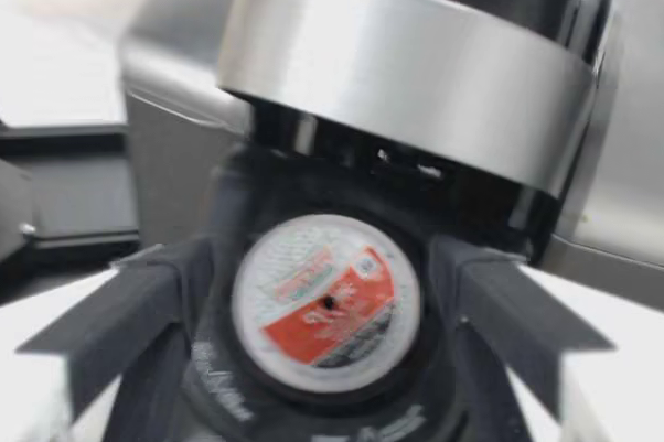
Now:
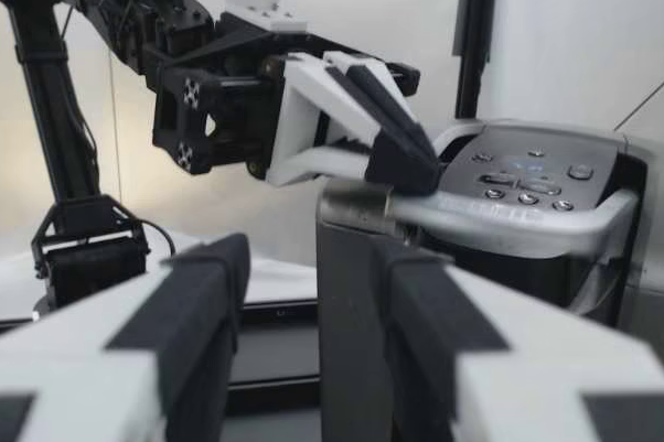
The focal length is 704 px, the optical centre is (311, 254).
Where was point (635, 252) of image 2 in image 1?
[572, 191]
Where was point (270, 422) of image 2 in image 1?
hidden
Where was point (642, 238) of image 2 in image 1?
[588, 165]
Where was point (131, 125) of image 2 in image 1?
out of view
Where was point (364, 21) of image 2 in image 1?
out of view
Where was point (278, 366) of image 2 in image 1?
[127, 204]
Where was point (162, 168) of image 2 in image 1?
out of view
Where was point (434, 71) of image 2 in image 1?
out of view
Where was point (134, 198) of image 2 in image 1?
out of view
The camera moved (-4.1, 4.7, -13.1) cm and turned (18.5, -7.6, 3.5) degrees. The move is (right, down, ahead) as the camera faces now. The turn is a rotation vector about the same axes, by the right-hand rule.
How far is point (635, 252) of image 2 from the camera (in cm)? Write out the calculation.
In image 1: (572, 191)
Lens distortion: small
Corrected for the turn = (572, 191) rotated by (-18.5, 7.6, -3.5) degrees = (694, 404)
Parallax in y = 404 - 252 = 152 px
Pixels from centre = 404 - 254 = 150 px
Depth = (focal length * move down - pixels from centre * move ahead) / parallax = (704 * 4.7 - 150 * (-13.1)) / 152 = (3308.8 - (-1965)) / 152 = 5273.8 / 152 = 34.7 cm
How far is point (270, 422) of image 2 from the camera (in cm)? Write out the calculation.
In image 1: hidden, so can't triangulate
Estimated depth: about 67.2 cm
